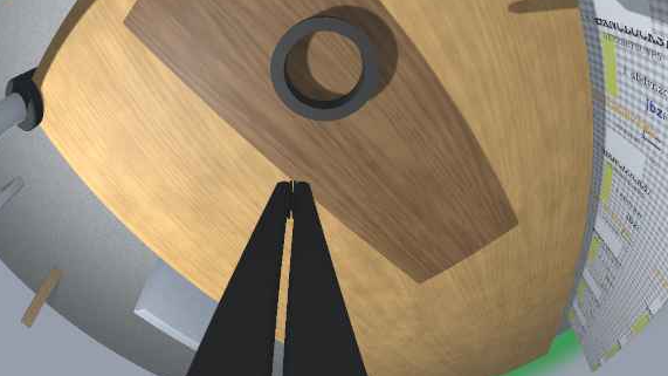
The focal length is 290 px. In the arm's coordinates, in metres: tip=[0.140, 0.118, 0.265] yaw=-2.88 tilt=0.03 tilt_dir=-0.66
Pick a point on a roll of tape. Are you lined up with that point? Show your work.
Roll of tape: at (331, 106)
Where the gripper would land: (310, 73)
Offset right in the picture ≈ 0.022 m
Offset up in the picture ≈ -0.029 m
Picture right, in the arm's axes = (cos(yaw), sin(yaw)) = (cos(-2.88), sin(-2.88)) = (-0.966, -0.259)
Picture up, in the arm's axes = (-sin(yaw), cos(yaw)) = (0.259, -0.966)
Move = offset right * picture right + offset up * picture up = 0.022 * (-0.966, -0.259) + (-0.029) * (0.259, -0.966) = (-0.029, 0.022) m
New position = tip + move = (0.140, 0.118) + (-0.029, 0.022) = (0.111, 0.140) m
Length of the move = sqrt((-0.029)^2 + 0.022^2) = 0.036 m
Lined up (within 0.02 m)? 0.036 >= 0.02, so no
